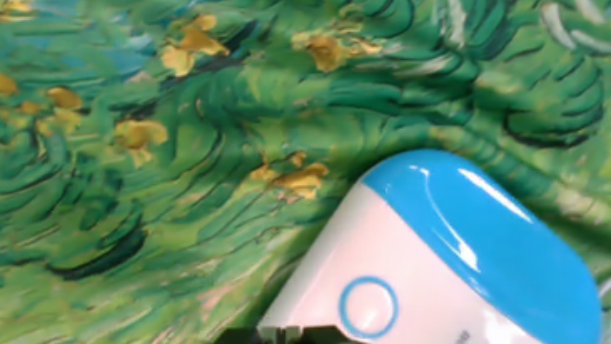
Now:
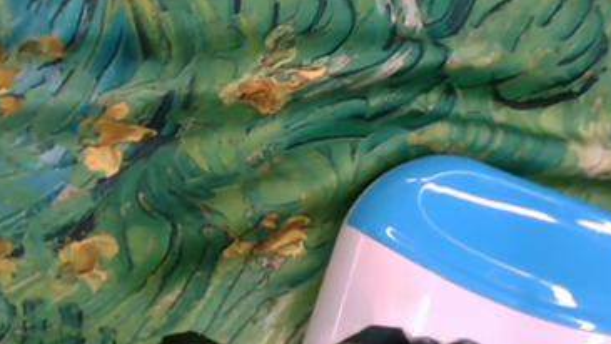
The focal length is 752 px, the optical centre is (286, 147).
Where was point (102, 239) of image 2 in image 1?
[155, 126]
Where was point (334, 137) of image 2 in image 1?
[369, 109]
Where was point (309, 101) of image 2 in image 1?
[358, 72]
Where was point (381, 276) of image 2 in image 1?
[376, 235]
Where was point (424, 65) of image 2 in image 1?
[459, 75]
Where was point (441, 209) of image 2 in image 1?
[443, 196]
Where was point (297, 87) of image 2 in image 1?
[355, 55]
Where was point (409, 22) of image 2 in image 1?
[454, 38]
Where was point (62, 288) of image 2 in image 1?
[112, 154]
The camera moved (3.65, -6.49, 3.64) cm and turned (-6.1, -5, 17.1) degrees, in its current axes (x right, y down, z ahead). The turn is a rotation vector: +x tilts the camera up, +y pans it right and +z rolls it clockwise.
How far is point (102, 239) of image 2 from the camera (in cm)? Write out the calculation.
Match in image 1: (155, 126)
Lens distortion: small
With the camera's turn undone = (155, 126) rotated by (6.1, 5, -17.1) degrees = (208, 77)
Parallax in y = 77 − 239 = -162 px
Pixels from centre = 77 − 147 = -70 px
Depth = (focal length × move down − pixels from centre × move ahead) / parallax = (752 × (-6.49) − (-70) × 3.64) / (-162) = (-4880.48 − (-254.8)) / (-162) = -4625.68 / (-162) = 28.6 cm
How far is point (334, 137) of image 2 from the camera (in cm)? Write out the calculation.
Match in image 1: (369, 109)
Lens distortion: small
With the camera's turn undone = (369, 109) rotated by (6.1, 5, -17.1) degrees = (409, -5)
Parallax in y = -5 − 137 = -142 px
Pixels from centre = -5 − 147 = -152 px
Depth = (focal length × move down − pixels from centre × move ahead) / parallax = (752 × (-6.49) − (-152) × 3.64) / (-142) = (-4880.48 − (-553.28)) / (-142) = -4327.2 / (-142) = 30.5 cm
